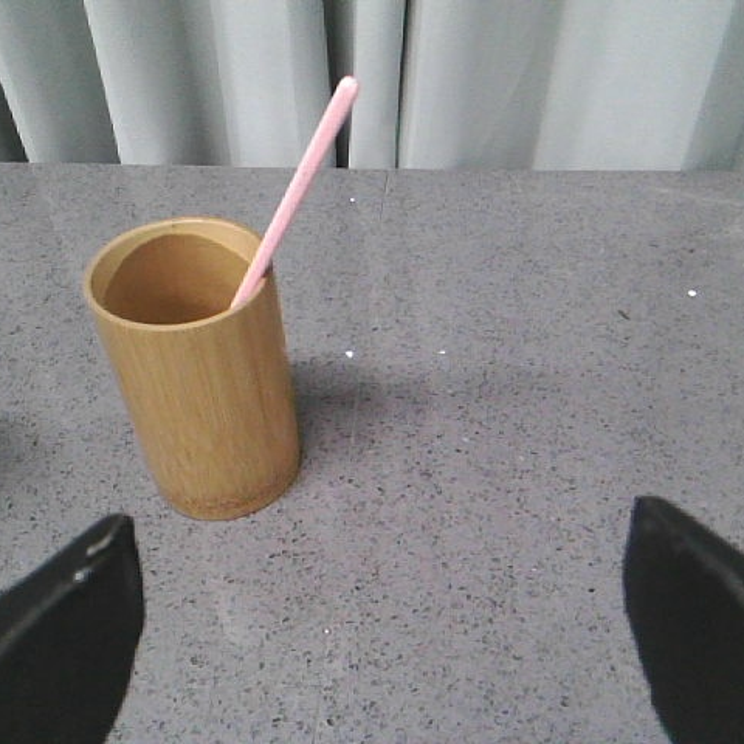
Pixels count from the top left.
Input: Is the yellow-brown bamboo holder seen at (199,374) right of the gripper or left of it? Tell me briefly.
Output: Left!
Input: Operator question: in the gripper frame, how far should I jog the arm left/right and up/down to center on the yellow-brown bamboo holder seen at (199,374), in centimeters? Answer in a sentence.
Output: It's 7.7cm left and 4.6cm down in the gripper's frame.
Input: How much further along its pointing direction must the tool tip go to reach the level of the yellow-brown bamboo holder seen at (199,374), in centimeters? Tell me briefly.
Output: 19.1cm in the pointing direction.
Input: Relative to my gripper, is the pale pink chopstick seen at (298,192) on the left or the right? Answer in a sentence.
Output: I'd say left.
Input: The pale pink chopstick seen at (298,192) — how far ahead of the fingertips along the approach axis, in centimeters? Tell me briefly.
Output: About 19.8cm.
